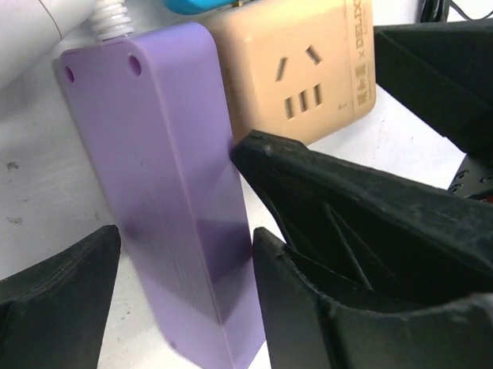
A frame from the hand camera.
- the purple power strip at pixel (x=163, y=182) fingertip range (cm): 4.0
